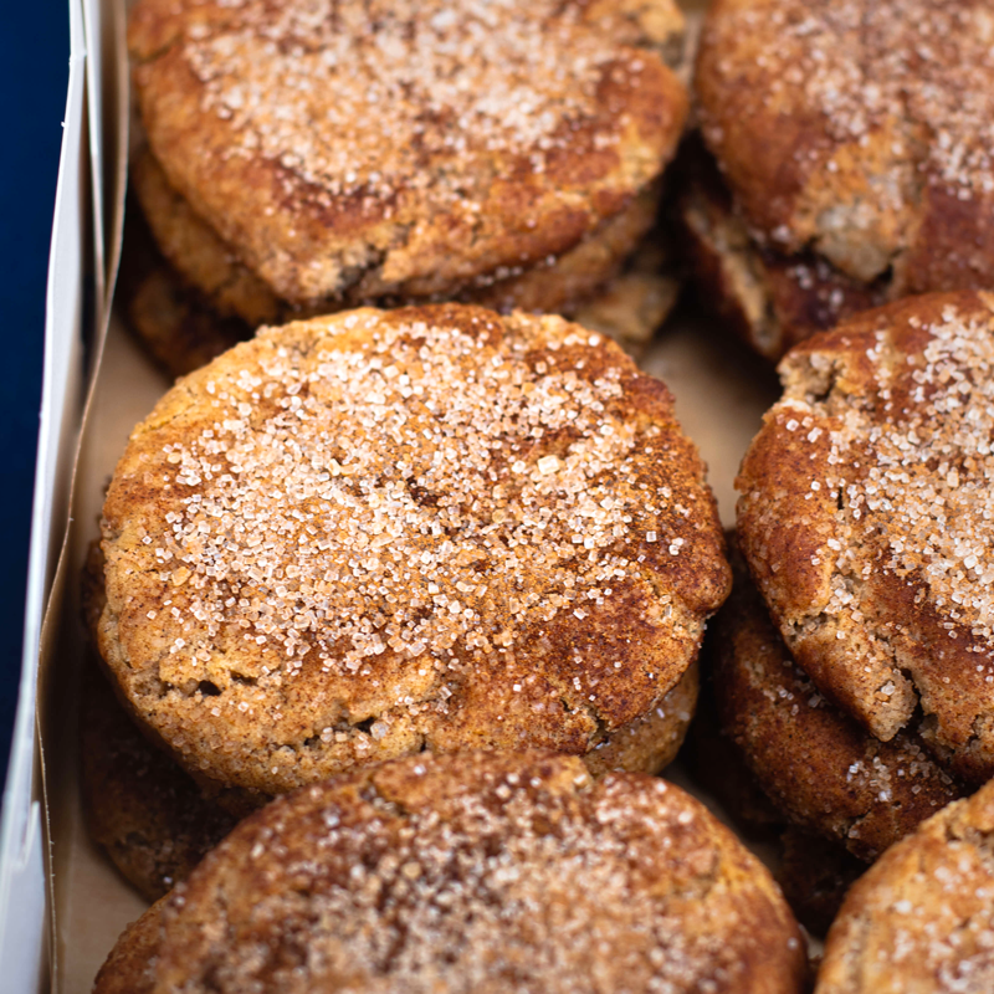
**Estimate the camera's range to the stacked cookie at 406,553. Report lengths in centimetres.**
21.6

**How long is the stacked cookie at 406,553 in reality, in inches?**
3.1

